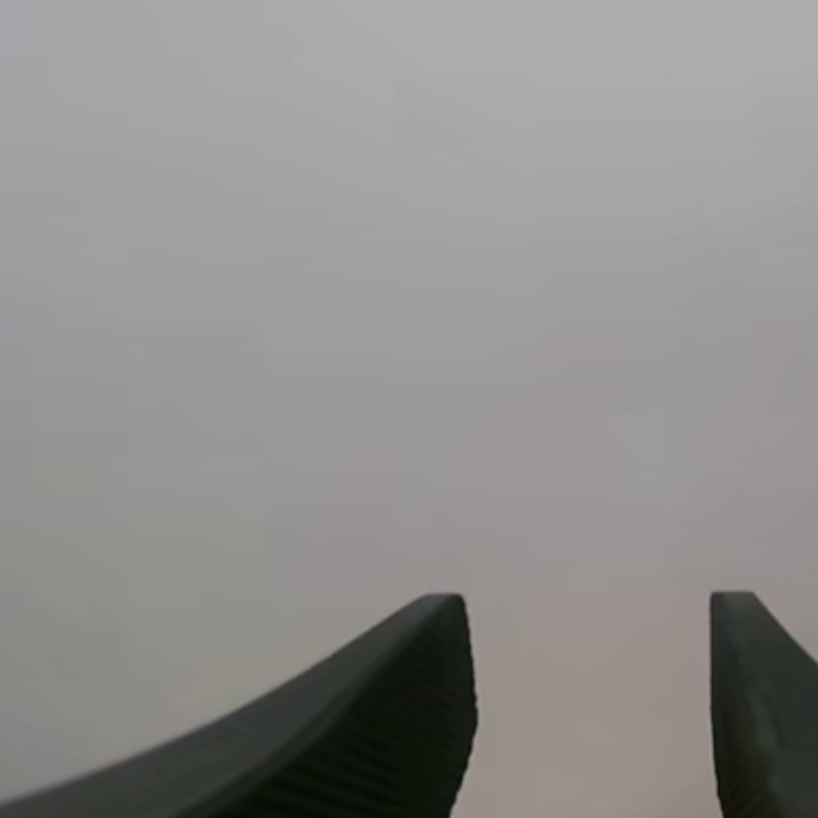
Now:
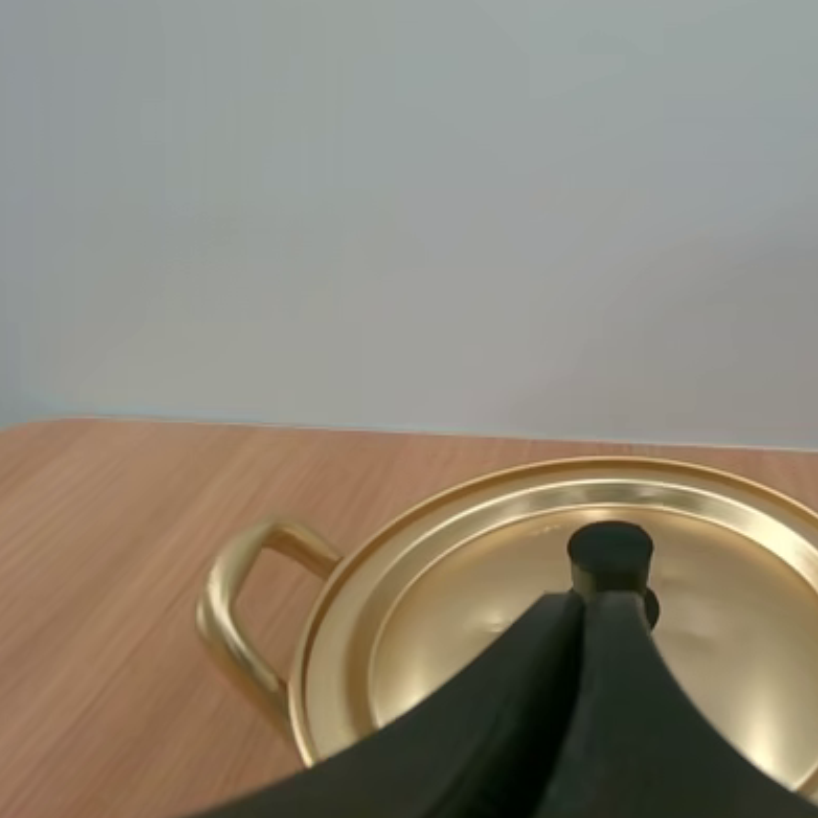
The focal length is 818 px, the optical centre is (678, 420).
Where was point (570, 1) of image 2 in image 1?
[617, 441]
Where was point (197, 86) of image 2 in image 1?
[311, 543]
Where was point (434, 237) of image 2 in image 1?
[511, 647]
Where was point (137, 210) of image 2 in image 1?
[252, 651]
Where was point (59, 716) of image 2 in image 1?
out of view
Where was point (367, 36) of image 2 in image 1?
[451, 488]
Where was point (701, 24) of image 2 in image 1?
[729, 443]
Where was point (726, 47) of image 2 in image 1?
[753, 458]
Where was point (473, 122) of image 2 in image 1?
[542, 545]
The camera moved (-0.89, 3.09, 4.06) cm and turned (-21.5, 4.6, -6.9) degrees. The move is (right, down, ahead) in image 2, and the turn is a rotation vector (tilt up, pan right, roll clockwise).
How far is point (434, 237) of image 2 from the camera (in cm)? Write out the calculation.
In image 1: (511, 647)
Lens distortion: small
With the camera's turn undone = (511, 647) rotated by (21.5, -4.6, 6.9) degrees = (439, 311)
Parallax in y = 311 - 237 = 74 px
Pixels from centre = 311 - 420 = -109 px
Depth = (focal length * move down - pixels from centre * move ahead) / parallax = (818 * 3.09 - (-109) * 4.06) / 74 = (2527.62 - (-442.54)) / 74 = 2970.16 / 74 = 40.1 cm
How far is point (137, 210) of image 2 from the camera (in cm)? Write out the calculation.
In image 1: (252, 651)
Lens distortion: too large to triangulate
Depth ≈ 38.8 cm
